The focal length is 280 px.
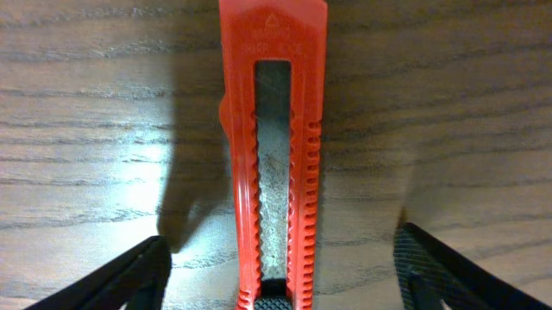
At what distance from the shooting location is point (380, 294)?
0.111 metres

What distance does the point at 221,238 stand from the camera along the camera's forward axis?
3.91 inches

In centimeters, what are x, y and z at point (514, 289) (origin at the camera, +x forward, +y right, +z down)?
(5.7, 4.9, 2.8)

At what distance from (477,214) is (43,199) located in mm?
147

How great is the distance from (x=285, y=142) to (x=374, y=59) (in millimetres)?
32

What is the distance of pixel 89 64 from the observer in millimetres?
74

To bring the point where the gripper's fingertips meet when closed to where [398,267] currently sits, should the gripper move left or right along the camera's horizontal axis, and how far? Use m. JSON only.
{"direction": "right", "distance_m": 0.041}

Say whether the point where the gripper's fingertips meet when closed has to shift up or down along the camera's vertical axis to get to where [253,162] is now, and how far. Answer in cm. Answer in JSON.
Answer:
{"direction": "up", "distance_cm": 3.3}

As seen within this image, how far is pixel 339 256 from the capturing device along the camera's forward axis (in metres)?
0.102

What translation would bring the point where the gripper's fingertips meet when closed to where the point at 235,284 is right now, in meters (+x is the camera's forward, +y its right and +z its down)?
(0.015, -0.015, 0.017)

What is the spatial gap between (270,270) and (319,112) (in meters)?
0.058

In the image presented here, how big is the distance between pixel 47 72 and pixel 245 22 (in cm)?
5.8

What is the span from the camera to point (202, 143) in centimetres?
8.4

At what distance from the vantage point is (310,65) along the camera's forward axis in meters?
0.064

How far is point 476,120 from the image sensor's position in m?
0.079

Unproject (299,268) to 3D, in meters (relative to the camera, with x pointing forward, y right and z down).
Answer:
(0.092, 0.009, 0.038)

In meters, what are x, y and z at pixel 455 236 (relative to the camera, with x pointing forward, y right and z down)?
(0.098, 0.064, 0.029)

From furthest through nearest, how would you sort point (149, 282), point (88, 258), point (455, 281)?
point (88, 258), point (149, 282), point (455, 281)

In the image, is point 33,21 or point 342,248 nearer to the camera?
point 33,21

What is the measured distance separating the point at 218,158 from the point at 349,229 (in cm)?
5.1

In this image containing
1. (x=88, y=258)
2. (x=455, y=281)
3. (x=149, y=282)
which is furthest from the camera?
(x=88, y=258)

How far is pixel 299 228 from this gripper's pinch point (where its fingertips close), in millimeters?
18

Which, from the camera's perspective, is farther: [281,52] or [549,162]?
[549,162]

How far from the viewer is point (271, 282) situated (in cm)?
9.7

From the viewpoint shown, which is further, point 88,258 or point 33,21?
point 88,258

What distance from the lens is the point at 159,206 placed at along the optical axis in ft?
0.307

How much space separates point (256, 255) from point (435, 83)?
7.3cm
